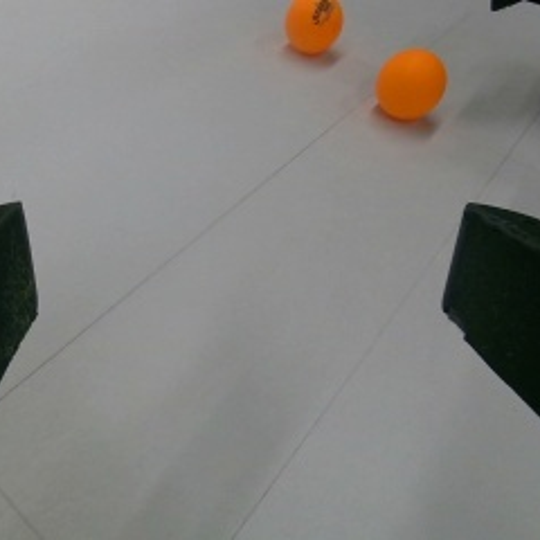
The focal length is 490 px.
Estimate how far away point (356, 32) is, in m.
0.384
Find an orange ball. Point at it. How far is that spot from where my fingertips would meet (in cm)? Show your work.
Where the fingertips would meet: pixel (230, 248), depth ≈ 10.8 cm
Orange ball: pixel (412, 75), depth ≈ 28.1 cm
Forward = object depth − fingertip depth = 28.1 − 10.8 = 17.3 cm
Right of the fingertips ≈ 11.3 cm
Down from the fingertips ≈ -10.8 cm
Distance = √(forward² + right² + down²) = √(17.3² + 11.3² + (-10.8)²) = 23.3 cm
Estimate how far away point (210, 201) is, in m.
0.249
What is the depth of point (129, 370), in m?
0.186
